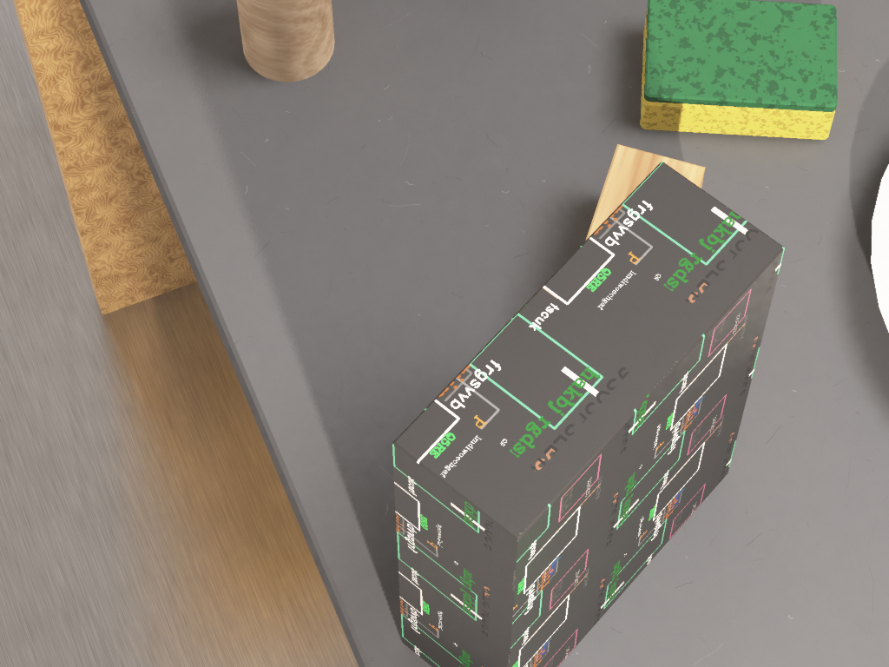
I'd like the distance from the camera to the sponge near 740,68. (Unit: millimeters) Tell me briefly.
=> About 1130mm from the camera.
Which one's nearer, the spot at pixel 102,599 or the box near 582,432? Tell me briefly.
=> The box near 582,432, I think.
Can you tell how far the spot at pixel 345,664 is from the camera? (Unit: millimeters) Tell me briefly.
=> Estimated at 1826mm.
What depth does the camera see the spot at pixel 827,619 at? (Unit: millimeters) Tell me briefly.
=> Roughly 1034mm.
